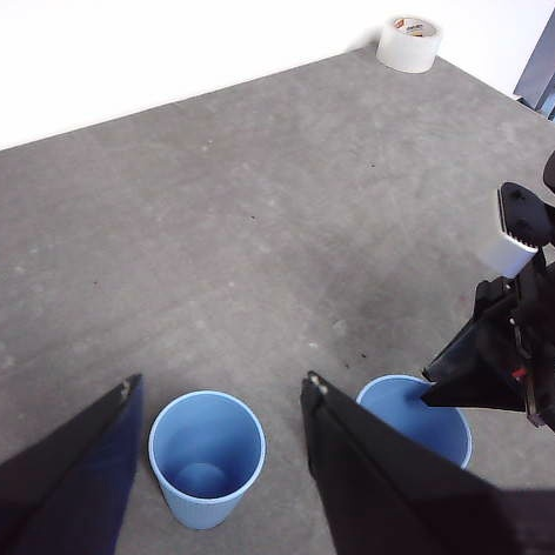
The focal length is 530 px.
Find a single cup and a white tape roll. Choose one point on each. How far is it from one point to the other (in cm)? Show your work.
Single cup: at (206, 460), depth ≈ 48.0 cm
White tape roll: at (409, 44), depth ≈ 97.6 cm
Difference across the image ≈ 69.1 cm
Depth difference = 97.6 - 48.0 = 49.6 cm
Straight-line distance = √(difference across the image² + depth difference²) = √(69.1² + 49.6²) = 85.1 cm
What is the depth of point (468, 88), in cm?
98.0
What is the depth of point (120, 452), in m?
0.11
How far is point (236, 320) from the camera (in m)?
0.59
